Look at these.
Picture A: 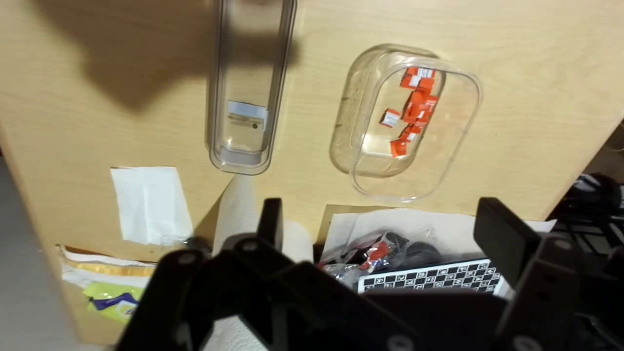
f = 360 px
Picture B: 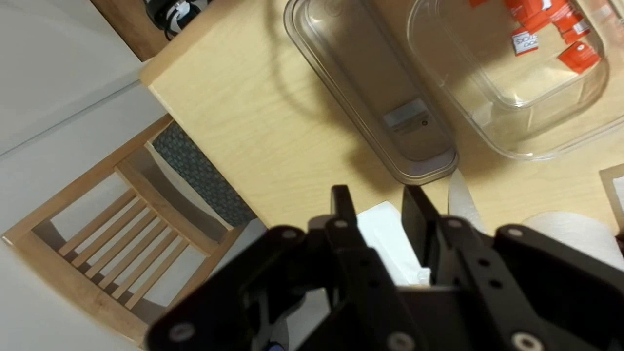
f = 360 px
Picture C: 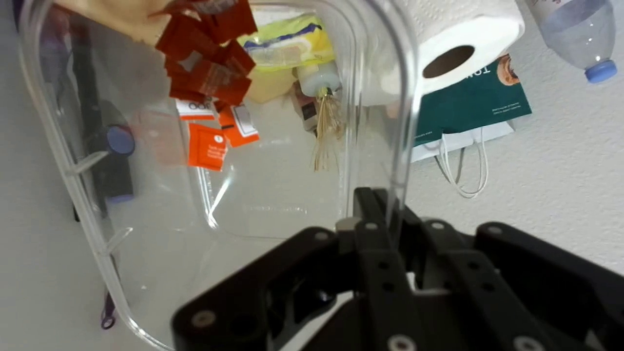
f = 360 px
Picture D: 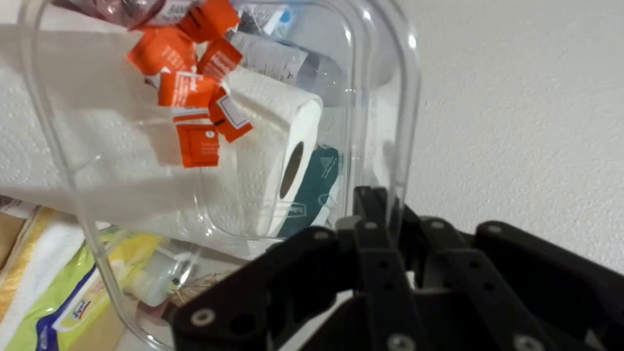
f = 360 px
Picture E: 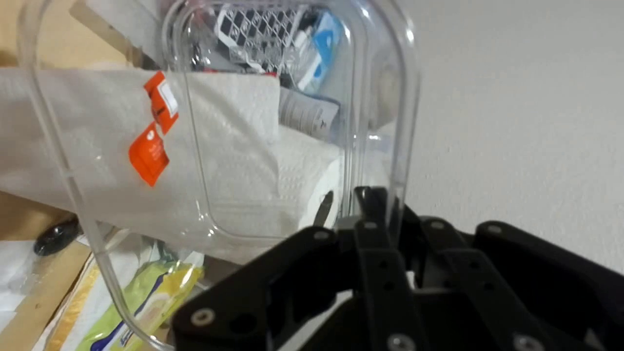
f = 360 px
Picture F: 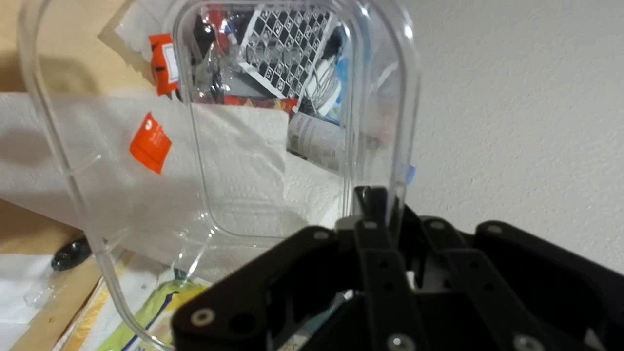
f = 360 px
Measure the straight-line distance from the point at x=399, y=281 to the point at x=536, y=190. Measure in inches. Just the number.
26.5
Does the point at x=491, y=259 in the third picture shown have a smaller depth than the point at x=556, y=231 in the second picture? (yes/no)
yes
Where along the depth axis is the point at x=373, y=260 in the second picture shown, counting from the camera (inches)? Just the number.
3.9
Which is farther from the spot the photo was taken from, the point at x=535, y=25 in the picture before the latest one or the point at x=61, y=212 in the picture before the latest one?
point at x=535, y=25 in the picture before the latest one
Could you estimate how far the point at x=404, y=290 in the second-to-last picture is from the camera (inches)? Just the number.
3.4
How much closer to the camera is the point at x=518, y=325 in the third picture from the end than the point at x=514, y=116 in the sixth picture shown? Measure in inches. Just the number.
24.5
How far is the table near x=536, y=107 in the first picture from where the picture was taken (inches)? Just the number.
20.0
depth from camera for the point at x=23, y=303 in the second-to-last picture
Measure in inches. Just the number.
15.8
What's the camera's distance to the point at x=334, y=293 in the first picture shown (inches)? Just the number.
3.4
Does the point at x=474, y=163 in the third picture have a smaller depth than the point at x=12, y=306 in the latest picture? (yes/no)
no
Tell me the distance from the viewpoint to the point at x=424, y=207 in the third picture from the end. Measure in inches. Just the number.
26.4
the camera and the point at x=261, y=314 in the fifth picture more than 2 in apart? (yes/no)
yes
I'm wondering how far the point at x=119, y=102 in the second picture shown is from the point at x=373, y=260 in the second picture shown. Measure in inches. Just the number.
54.6
